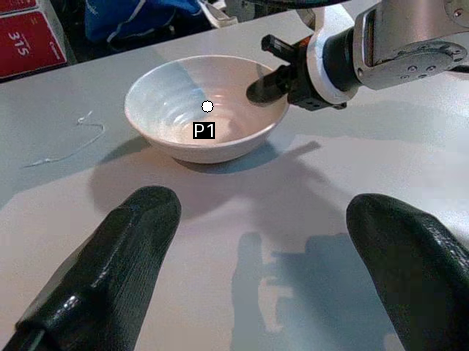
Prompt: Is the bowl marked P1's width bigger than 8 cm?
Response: Yes

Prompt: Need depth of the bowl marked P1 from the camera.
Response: 35.9 cm

